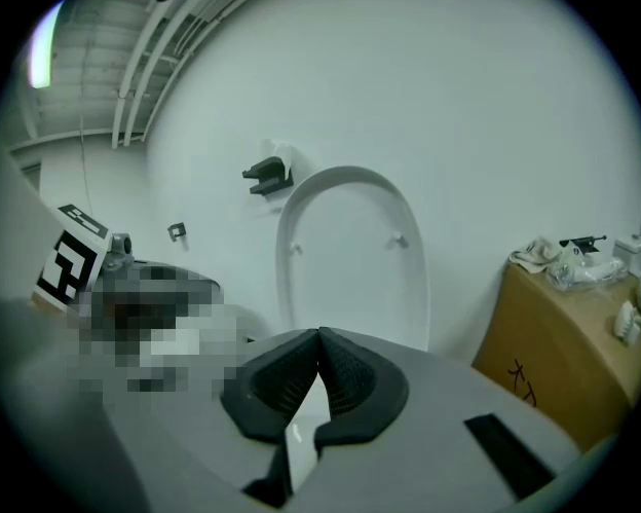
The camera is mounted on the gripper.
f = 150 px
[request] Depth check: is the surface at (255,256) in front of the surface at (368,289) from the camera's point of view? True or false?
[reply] False
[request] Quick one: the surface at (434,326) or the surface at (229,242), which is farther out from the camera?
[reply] The surface at (229,242)
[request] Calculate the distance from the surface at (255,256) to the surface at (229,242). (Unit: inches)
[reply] 8.1 in
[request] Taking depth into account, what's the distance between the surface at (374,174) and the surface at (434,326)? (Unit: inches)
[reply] 22.5 in
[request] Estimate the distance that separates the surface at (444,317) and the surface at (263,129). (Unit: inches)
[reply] 39.6 in
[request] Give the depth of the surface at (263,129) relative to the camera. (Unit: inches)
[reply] 19.8 in
